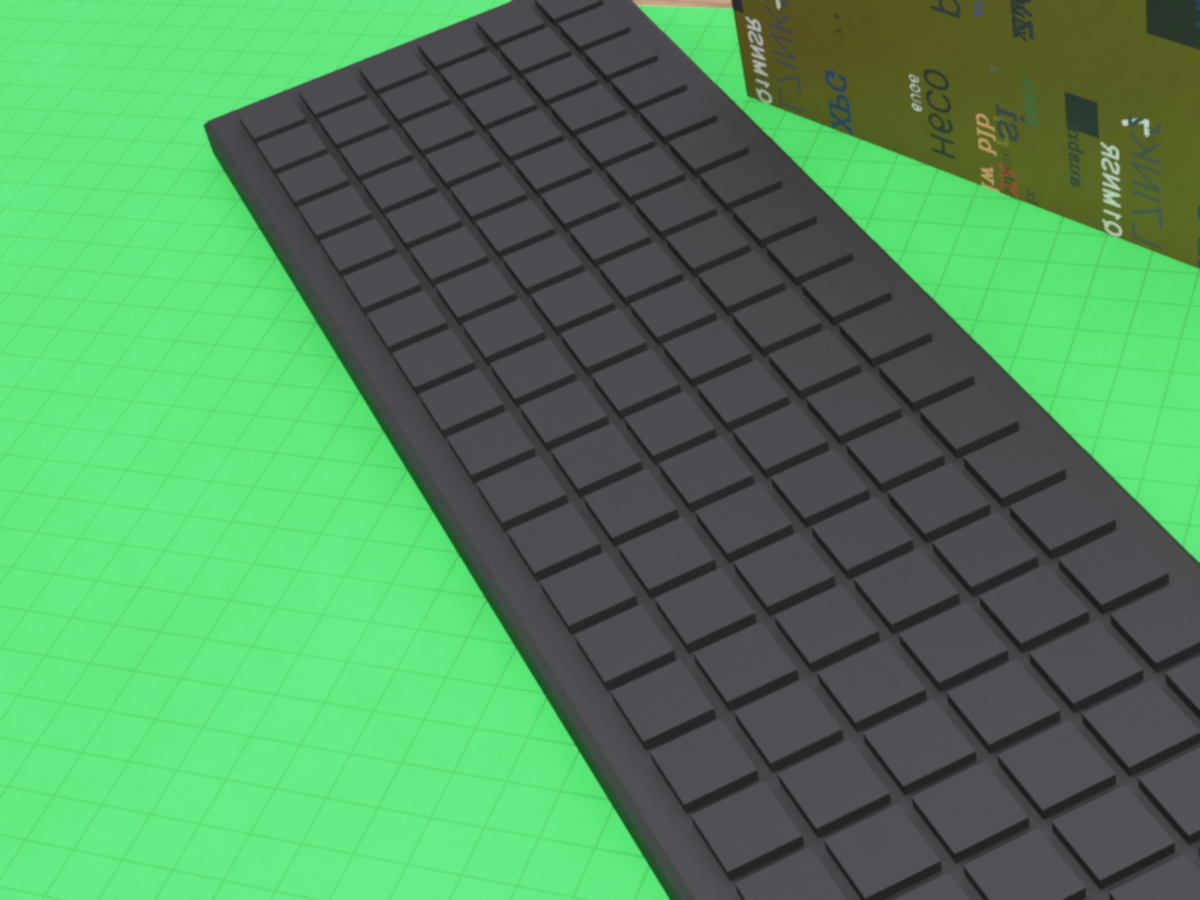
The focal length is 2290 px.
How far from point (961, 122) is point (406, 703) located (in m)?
0.215

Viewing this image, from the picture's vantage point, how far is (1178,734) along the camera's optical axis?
0.435m

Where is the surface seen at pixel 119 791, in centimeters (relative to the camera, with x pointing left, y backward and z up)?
(10.4, -49.7, -7.4)

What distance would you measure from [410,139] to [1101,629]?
0.268m

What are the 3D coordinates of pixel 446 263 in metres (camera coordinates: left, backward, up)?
(0.040, -0.591, 0.048)

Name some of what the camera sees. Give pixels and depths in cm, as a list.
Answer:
- keyboard (736, 477): 51.1 cm

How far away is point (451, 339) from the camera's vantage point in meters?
0.567

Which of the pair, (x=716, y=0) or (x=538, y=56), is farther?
(x=716, y=0)

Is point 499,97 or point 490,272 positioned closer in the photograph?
point 490,272

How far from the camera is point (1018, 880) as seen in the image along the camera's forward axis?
0.417 metres

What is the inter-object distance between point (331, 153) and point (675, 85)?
0.099 meters

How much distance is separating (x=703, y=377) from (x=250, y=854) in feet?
0.505

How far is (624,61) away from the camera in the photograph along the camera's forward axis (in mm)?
647

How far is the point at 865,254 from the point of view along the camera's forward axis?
56.7 centimetres

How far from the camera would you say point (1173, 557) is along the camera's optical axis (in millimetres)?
473

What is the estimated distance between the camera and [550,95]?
64.1cm

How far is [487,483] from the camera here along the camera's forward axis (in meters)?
0.524

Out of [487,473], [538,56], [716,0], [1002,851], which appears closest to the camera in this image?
[1002,851]
